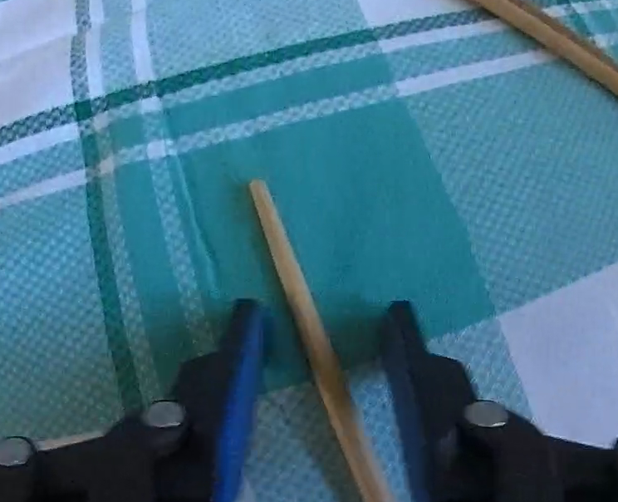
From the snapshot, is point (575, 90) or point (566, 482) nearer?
point (566, 482)

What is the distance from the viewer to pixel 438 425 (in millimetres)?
82

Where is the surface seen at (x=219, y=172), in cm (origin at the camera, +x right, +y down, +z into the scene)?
(-2.5, -2.2, 14.2)

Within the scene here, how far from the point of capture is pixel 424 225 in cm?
13.6

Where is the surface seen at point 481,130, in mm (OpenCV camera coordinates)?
(52, -36, 145)

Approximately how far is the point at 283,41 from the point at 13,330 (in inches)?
4.80

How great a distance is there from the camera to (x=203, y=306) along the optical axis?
130 mm

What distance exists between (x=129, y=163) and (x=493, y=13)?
133 millimetres

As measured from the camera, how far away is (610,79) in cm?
14.6

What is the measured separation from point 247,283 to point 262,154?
0.04 metres

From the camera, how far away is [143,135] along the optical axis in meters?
0.14

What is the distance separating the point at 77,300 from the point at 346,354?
2.89 inches

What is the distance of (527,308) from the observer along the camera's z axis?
12.9 cm

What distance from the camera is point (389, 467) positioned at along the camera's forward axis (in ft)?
0.38

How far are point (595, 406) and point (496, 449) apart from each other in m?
0.07

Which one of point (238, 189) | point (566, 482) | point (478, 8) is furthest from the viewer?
point (478, 8)

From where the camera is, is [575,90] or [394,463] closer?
[394,463]

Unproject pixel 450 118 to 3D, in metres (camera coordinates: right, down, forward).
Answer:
(0.043, -0.039, 0.146)

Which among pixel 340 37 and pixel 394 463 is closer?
pixel 394 463

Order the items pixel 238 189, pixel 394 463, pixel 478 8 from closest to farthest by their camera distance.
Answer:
pixel 394 463 → pixel 238 189 → pixel 478 8

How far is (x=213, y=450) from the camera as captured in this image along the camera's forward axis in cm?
7.7

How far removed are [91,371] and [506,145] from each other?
13.3 centimetres

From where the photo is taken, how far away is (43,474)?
71 millimetres
